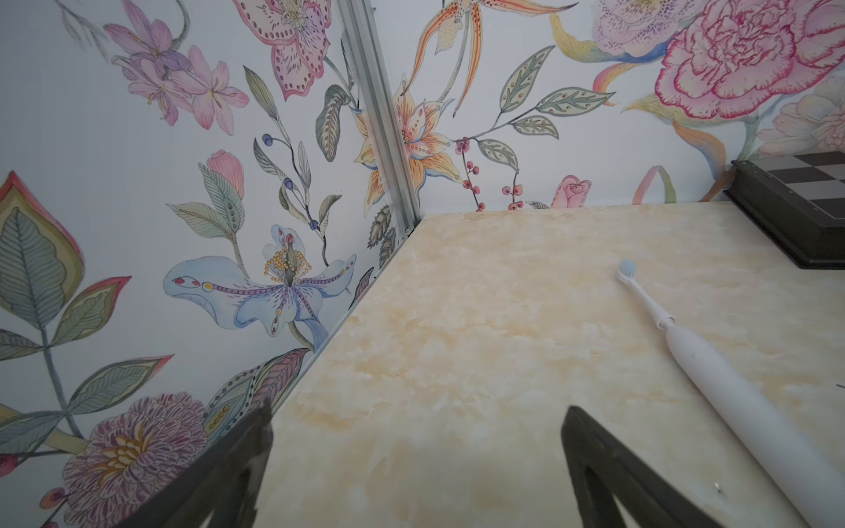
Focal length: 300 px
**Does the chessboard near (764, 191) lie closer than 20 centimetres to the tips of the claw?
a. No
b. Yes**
a

